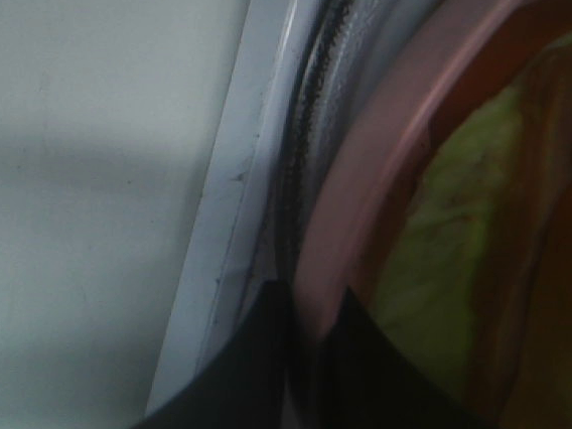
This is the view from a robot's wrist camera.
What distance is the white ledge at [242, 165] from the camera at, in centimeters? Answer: 13.7 cm.
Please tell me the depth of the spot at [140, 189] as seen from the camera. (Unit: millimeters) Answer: 170 mm.
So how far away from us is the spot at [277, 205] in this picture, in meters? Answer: 0.137 m.
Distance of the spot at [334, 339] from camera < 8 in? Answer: Yes.
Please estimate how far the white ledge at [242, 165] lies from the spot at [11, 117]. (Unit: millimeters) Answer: 69 mm.
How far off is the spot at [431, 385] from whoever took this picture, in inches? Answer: 3.0 in.
